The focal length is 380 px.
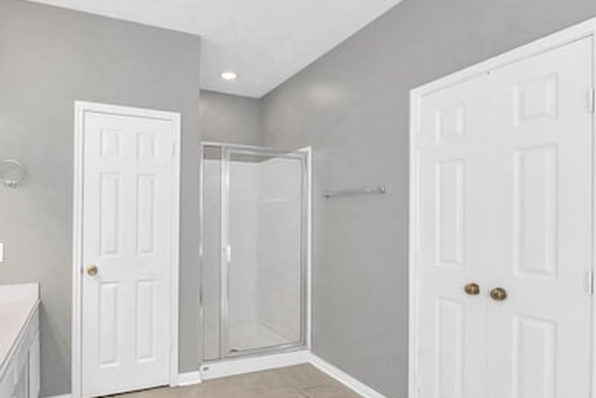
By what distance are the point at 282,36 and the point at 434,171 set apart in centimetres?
158

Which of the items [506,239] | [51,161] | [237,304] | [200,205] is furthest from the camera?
[237,304]

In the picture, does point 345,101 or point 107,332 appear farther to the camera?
point 345,101

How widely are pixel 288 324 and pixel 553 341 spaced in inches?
85.0

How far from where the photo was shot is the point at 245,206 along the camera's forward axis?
348cm

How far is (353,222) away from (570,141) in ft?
4.69

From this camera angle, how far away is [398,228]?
2556 mm

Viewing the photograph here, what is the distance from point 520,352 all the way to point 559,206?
0.70m

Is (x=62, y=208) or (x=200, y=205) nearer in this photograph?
(x=62, y=208)

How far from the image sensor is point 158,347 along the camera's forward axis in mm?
2620

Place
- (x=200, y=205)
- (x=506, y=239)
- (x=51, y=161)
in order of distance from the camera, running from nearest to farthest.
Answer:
(x=506, y=239) < (x=51, y=161) < (x=200, y=205)

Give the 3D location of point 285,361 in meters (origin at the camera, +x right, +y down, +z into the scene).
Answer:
(-0.13, 1.43, 3.23)

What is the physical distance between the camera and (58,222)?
2325 millimetres

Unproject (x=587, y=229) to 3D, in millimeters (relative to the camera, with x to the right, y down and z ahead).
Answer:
(1141, 139, 1708)

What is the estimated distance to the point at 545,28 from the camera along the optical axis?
1911 millimetres

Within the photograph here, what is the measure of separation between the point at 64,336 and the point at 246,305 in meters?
1.63

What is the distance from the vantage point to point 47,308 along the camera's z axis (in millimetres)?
2243

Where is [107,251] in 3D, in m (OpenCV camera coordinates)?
(-1.35, 0.37, 2.47)

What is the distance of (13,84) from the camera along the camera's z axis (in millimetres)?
2264

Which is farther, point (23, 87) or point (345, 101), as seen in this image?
point (345, 101)

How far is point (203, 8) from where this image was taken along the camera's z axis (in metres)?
2.59

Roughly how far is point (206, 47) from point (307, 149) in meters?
1.21

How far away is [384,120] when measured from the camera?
8.92ft
